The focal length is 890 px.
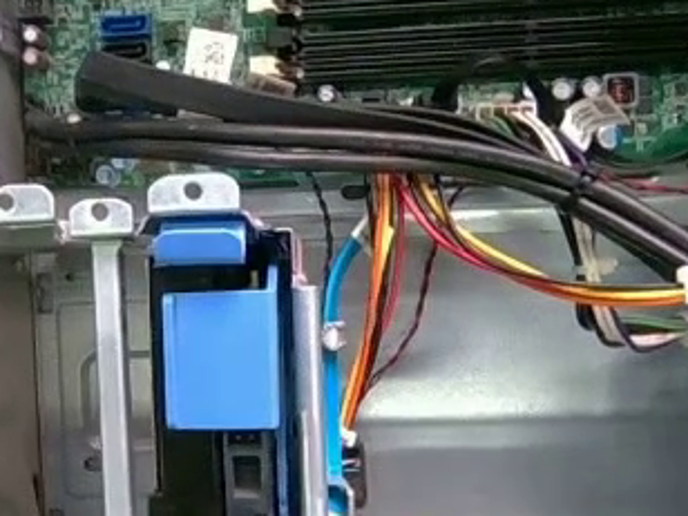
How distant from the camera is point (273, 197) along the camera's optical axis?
0.31 m

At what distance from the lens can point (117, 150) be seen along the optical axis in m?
0.24

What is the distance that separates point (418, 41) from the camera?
0.984ft

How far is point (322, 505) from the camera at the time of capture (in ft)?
0.58

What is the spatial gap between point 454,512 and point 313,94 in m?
0.16

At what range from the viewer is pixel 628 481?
1.066 feet

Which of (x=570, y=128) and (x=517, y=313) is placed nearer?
(x=570, y=128)

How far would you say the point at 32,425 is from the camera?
301 mm

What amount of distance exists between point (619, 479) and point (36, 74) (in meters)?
0.25

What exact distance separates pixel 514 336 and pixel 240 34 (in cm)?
14.3

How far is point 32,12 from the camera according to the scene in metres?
0.29

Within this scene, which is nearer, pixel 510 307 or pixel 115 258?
pixel 115 258

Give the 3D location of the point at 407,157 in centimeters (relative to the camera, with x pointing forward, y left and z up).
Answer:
(24.2, -1.6, 2.7)

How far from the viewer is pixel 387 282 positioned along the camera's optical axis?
251mm

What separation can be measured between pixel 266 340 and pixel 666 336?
16.5cm

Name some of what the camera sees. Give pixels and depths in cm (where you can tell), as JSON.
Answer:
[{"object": "light-blue data cable", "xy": [333, 394]}, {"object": "disk", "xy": [222, 425], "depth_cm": 16.4}]

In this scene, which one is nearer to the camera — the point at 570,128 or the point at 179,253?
the point at 179,253

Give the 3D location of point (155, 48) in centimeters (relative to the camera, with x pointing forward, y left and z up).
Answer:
(30.2, 6.5, 7.2)
